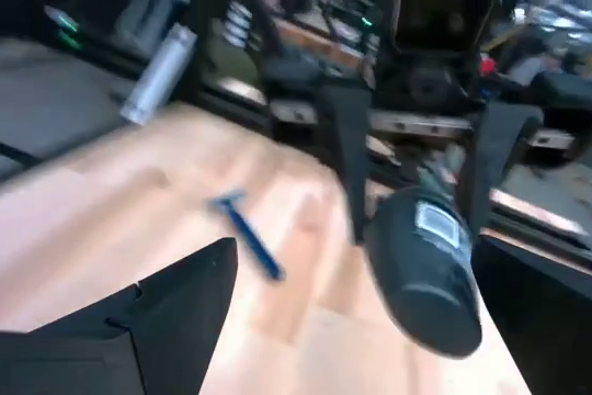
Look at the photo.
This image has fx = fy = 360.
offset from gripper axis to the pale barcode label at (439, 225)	Right 2.8 cm, up 0.2 cm
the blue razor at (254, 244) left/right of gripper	Left
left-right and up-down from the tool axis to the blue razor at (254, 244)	Left 8.3 cm, down 10.9 cm
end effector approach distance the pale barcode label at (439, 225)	1.7 cm
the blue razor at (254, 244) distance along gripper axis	21.0 cm
